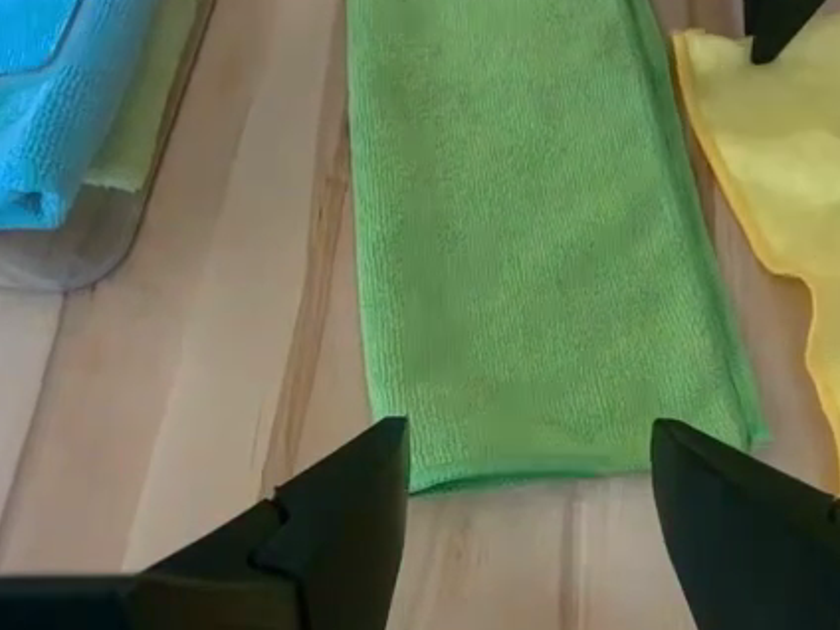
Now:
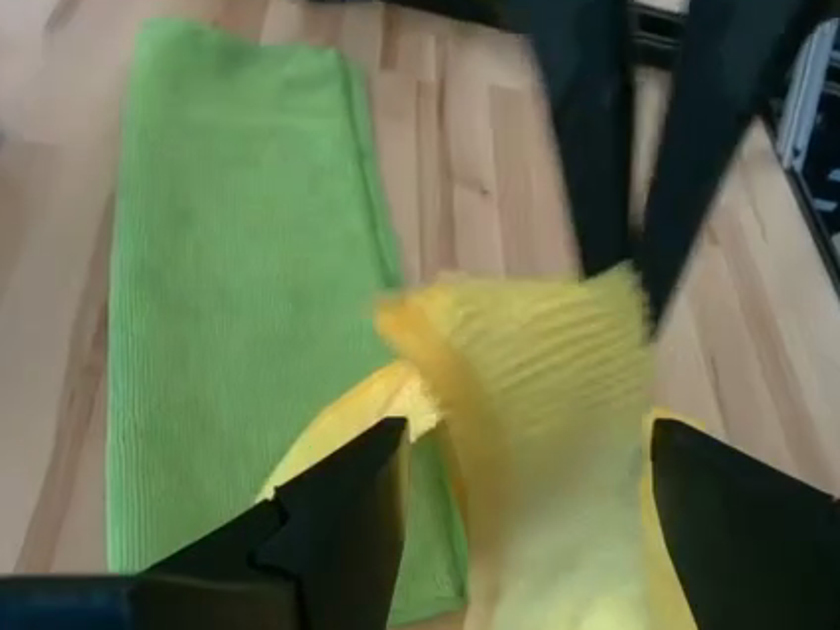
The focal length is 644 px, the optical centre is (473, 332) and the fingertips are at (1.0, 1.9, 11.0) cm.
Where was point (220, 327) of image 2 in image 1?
[464, 133]
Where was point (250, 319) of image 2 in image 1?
[495, 124]
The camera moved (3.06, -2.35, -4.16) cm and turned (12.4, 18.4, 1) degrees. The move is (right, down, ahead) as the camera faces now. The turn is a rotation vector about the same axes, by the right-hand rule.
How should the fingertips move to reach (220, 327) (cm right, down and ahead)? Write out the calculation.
In image 1: (464, 133)
Lens distortion: small
With the camera's turn undone = (464, 133) rotated by (-12.4, -18.4, -1) degrees = (251, 274)
Parallax in y = 274 - 327 = -53 px
Pixels from centre = 274 - 332 = -58 px
Depth = (focal length * move down - pixels from centre * move ahead) / parallax = (644 * (-2.35) - (-58) * (-4.16)) / (-53) = (-1513.4 - 241.28) / (-53) = -1754.68 / (-53) = 33.1 cm
Right of the camera = (x - centre x) * depth / focal length = (220 - 473) * 33.1 / 644 = -13.0 cm
Down from the camera = (y - centre y) * depth / focal length = (327 - 332) * 33.1 / 644 = -0.3 cm
From the fingertips = (right, down, depth) - fingertips = (-13.0, -0.3, 33.1) - (1.0, 1.9, 11.0) = (-14.0, -2.2, 22.1) cm
If I closed now, would that point be between the fingertips? no
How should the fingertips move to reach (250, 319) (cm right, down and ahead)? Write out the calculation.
In image 1: (495, 124)
Lens distortion: small
With the camera's turn undone = (495, 124) rotated by (-12.4, -18.4, -1) degrees = (283, 267)
Parallax in y = 267 - 319 = -52 px
Pixels from centre = 267 - 332 = -65 px
Depth = (focal length * move down - pixels from centre * move ahead) / parallax = (644 * (-2.35) - (-65) * (-4.16)) / (-52) = (-1513.4 - 270.4) / (-52) = -1783.8 / (-52) = 34.3 cm
Right of the camera = (x - centre x) * depth / focal length = (250 - 473) * 34.3 / 644 = -11.9 cm
Down from the camera = (y - centre y) * depth / focal length = (319 - 332) * 34.3 / 644 = -0.7 cm
From the fingertips = (right, down, depth) - fingertips = (-11.9, -0.7, 34.3) - (1.0, 1.9, 11.0) = (-12.9, -2.6, 23.3) cm
If I closed now, would that point be between the fingertips? no
